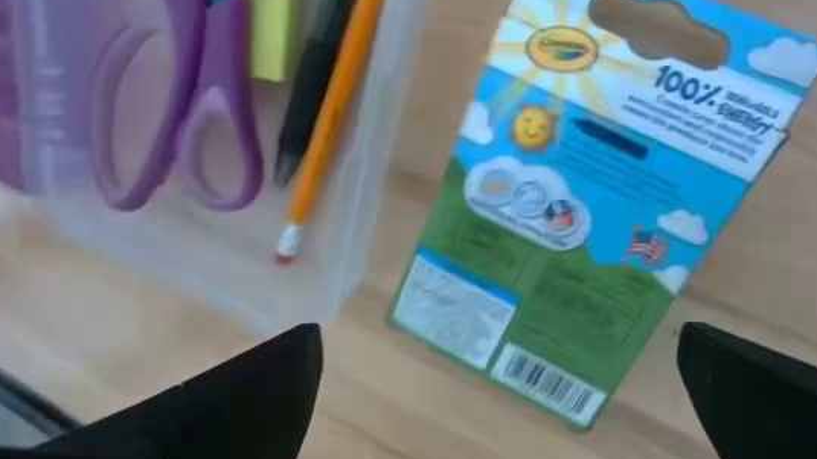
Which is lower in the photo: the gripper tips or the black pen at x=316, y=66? In the photo, the gripper tips appear lower than the black pen at x=316, y=66.
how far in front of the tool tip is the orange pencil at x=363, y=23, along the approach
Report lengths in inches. 2.9in forward.
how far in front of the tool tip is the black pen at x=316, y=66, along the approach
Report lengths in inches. 3.1in forward.
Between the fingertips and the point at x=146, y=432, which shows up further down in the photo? The point at x=146, y=432 is further down in the photo.
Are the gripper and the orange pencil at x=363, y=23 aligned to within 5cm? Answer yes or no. no
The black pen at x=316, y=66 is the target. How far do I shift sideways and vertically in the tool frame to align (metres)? You'd move 0.055m left and 0.058m up.
